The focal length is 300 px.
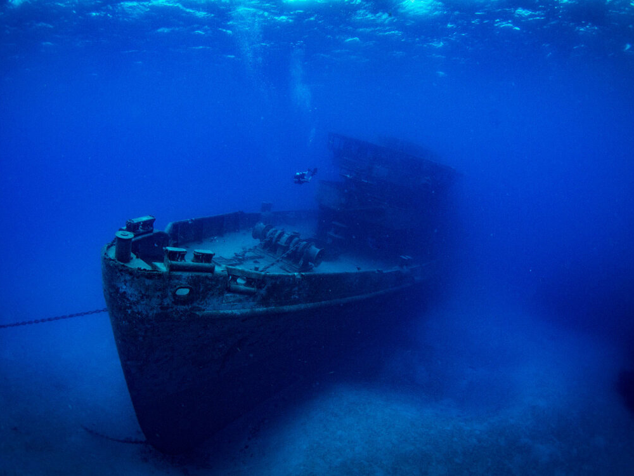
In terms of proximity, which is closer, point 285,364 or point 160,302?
point 160,302

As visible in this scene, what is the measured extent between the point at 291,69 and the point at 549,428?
34.4 meters

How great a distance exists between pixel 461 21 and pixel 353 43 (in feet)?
25.1

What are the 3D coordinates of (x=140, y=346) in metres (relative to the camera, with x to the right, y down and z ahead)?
(-2.34, 1.45, 3.91)

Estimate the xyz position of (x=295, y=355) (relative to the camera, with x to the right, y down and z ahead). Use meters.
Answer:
(-0.46, 2.37, 6.06)

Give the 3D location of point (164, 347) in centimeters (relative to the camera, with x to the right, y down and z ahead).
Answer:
(-209, 150, 405)

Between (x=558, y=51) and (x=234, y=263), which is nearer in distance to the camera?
(x=234, y=263)

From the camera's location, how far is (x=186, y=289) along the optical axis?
3865 mm

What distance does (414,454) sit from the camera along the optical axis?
5.21m

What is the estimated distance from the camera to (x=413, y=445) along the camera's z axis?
5.40 m

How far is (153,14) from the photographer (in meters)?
17.4

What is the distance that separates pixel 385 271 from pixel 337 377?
2.85m

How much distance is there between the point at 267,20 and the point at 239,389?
20.3 metres

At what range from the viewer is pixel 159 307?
3723 mm

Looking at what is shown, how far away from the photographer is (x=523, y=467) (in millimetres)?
5709

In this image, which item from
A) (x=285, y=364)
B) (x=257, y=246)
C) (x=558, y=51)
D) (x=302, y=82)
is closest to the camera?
(x=285, y=364)

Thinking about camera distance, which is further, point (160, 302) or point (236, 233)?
point (236, 233)

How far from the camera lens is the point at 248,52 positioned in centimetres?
2632

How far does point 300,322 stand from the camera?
217 inches

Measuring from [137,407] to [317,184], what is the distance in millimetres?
7779

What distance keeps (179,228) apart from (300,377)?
14.2 feet

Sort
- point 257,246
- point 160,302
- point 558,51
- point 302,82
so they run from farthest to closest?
point 302,82 > point 558,51 > point 257,246 > point 160,302

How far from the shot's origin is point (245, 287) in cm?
441
